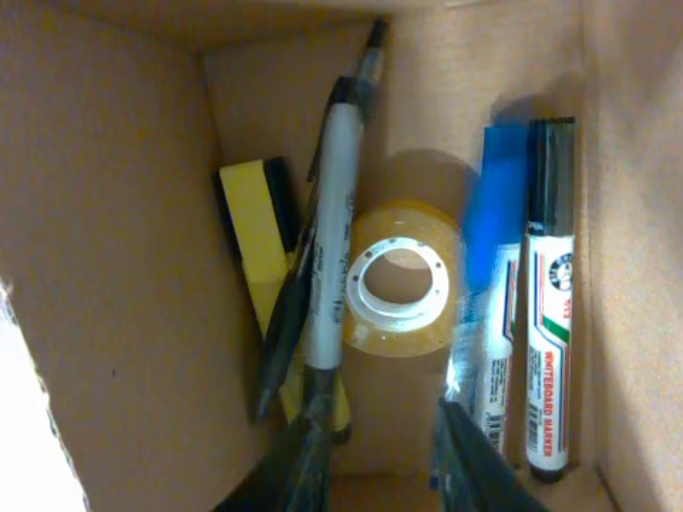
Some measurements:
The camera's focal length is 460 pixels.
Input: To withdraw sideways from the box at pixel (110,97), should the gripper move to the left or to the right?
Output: right
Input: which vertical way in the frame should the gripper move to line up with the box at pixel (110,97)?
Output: up
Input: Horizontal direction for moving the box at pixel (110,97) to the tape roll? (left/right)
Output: right
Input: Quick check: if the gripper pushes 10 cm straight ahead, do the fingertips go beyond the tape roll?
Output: yes
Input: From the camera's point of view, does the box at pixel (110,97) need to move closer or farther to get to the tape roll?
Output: farther
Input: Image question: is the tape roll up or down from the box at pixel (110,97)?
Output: down
